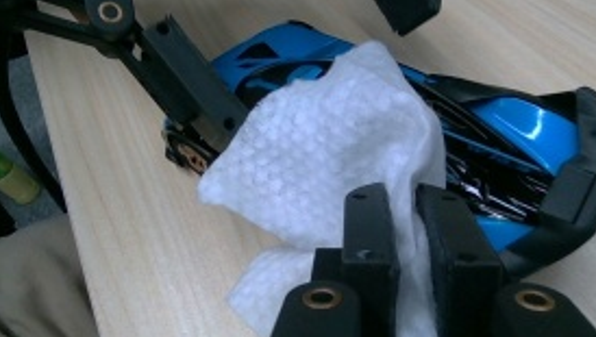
**Question:** Estimate the camera's range to the spot at pixel (64, 118).
a. 8.6 inches
b. 3.5 inches
c. 13.4 inches
d. 5.5 inches
**Answer:** a. 8.6 inches

**Question:** How far does the spot at pixel (420, 22) sit from the spot at pixel (520, 109)?
a. 3.5 inches
b. 1.9 inches
c. 6.3 inches
d. 1.1 inches
**Answer:** b. 1.9 inches

**Question:** Distance of the spot at pixel (299, 231) from the lens?
a. 13.0 inches
b. 3.5 inches
c. 1.8 inches
d. 6.8 inches
**Answer:** b. 3.5 inches

**Question:** Is the spot at pixel (520, 109) more remote from the camera than the spot at pixel (122, 96)?
a. Yes
b. No
**Answer:** b. No

